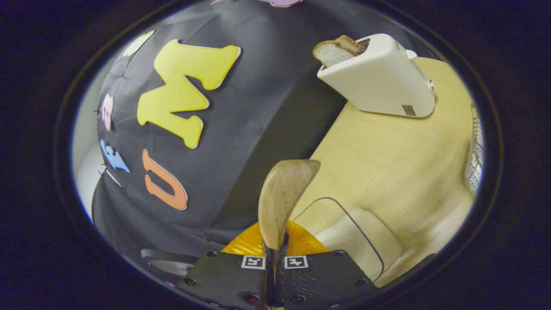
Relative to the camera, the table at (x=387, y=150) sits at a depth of 21.3 centimetres.
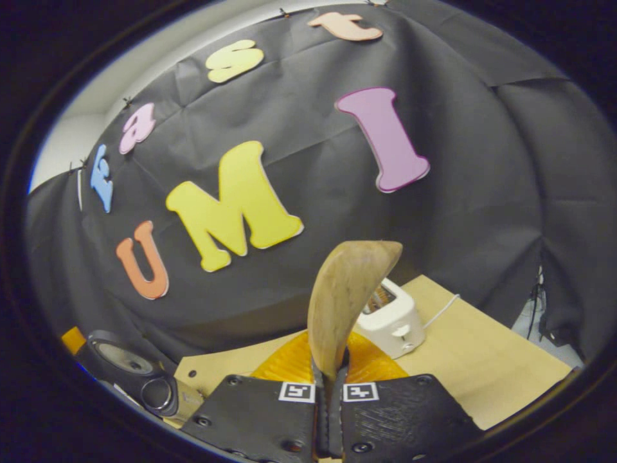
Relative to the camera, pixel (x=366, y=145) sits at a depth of 43.2 centimetres.
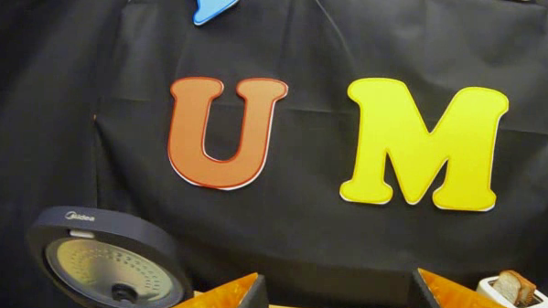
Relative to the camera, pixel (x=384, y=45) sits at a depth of 51.9 centimetres.
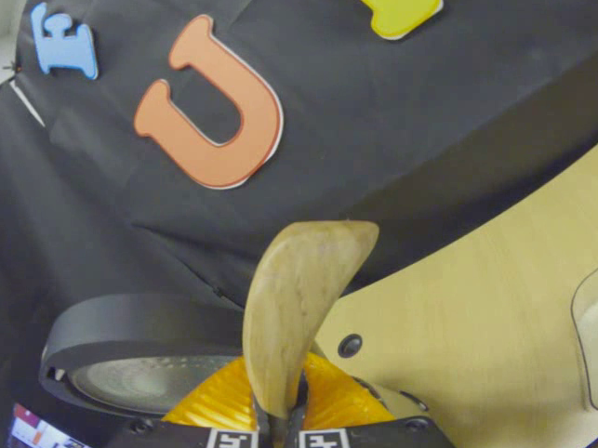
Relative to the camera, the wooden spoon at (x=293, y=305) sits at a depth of 8.3 centimetres.
